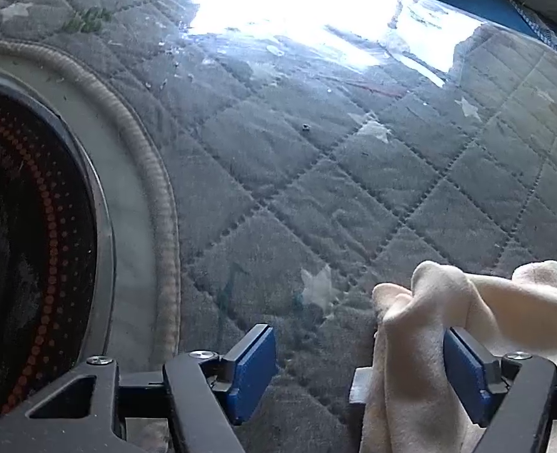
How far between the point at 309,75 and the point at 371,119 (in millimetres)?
49

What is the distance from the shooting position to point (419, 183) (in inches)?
10.00

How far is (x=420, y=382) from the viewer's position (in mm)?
146

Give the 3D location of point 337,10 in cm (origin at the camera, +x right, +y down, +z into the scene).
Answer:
(4.2, -17.4, 34.5)

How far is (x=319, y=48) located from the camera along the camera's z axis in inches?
11.98

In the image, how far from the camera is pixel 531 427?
0.065 metres

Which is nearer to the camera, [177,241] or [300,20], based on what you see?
[177,241]

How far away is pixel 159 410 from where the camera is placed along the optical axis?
0.095 metres

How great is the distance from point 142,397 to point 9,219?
129 millimetres

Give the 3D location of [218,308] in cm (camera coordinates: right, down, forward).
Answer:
(-2.4, 3.2, 18.1)

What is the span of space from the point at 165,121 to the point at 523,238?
0.215 m

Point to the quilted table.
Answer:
(357, 134)

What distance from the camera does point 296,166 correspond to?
235 mm

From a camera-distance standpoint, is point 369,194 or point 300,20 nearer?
point 369,194

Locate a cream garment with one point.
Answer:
[532,310]

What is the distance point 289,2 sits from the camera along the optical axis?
1.089 ft

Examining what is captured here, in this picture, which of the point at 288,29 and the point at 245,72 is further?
the point at 288,29

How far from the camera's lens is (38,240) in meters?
0.178

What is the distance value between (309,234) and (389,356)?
0.250ft
